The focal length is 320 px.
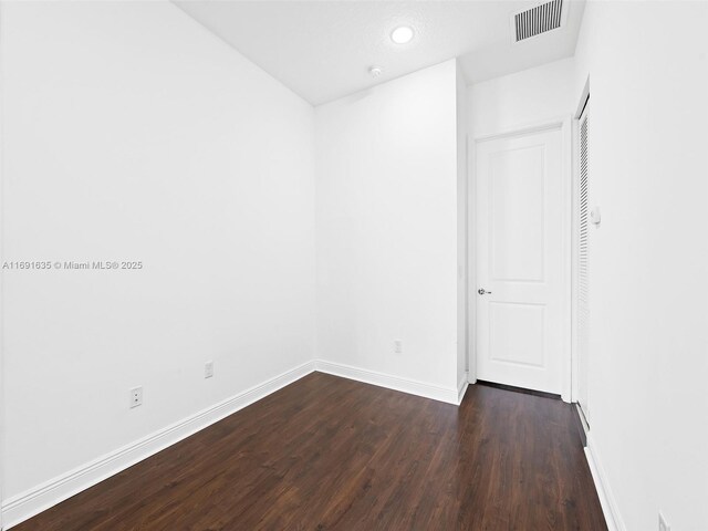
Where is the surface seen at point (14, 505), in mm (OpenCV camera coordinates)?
(-1540, 1088, 1454)

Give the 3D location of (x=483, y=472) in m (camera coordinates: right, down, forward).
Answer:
(0.73, 1.16, 1.79)

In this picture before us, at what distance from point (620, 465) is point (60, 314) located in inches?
106

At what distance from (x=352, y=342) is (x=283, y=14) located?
8.98 ft

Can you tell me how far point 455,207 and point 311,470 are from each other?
213 cm

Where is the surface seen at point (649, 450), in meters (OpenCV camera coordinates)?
(0.96, 0.60, 1.04)

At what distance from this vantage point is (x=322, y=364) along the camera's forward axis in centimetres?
341

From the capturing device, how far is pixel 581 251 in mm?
2498

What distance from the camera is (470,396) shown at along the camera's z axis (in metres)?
2.76

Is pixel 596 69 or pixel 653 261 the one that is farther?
pixel 596 69

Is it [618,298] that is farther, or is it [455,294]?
[455,294]

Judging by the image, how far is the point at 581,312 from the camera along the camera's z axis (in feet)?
8.20

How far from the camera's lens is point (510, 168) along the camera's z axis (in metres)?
2.88

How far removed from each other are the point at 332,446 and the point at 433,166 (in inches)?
89.7

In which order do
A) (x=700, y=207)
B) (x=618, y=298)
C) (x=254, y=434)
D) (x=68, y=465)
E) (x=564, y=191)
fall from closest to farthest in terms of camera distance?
(x=700, y=207)
(x=618, y=298)
(x=68, y=465)
(x=254, y=434)
(x=564, y=191)

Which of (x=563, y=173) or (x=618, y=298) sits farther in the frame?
(x=563, y=173)

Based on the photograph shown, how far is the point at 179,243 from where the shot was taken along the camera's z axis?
7.08ft

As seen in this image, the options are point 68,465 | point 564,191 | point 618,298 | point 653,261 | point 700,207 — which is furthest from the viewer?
point 564,191

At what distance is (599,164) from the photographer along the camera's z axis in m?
1.76

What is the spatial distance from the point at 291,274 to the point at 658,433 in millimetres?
2707

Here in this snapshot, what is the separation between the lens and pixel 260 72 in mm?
2783

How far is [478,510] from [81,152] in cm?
269

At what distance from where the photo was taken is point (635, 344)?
1.17 meters
